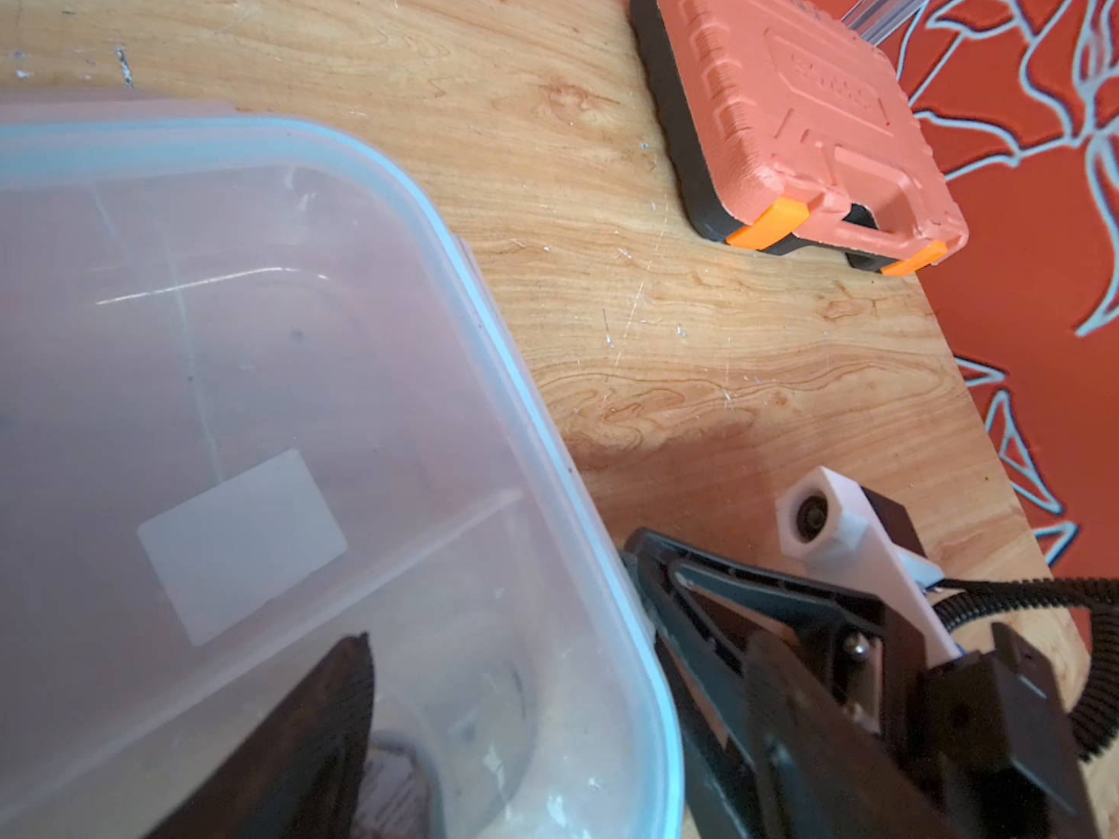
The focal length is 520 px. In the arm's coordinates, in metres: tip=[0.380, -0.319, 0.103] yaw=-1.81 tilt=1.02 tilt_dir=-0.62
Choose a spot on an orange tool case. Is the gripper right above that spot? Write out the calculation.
Orange tool case: pixel (803, 161)
Where the gripper would land: (407, 649)
Gap right in the picture: about 0.185 m
Gap up in the picture: about 0.232 m
Picture right, in the arm's axes = (cos(yaw), sin(yaw)) = (cos(-1.81), sin(-1.81)) = (-0.237, -0.972)
Picture up, in the arm's axes = (-sin(yaw), cos(yaw)) = (0.972, -0.237)
Move = gap right * picture right + gap up * picture up = 0.185 * (-0.237, -0.972) + 0.232 * (0.972, -0.237) = (0.182, -0.235) m
New position = tip + move = (0.380, -0.319) + (0.182, -0.235) = (0.562, -0.554) m
Length of the move = sqrt(0.182^2 + (-0.235)^2) = 0.297 m
Lined up (within 0.02 m)? 0.297 >= 0.02, so no
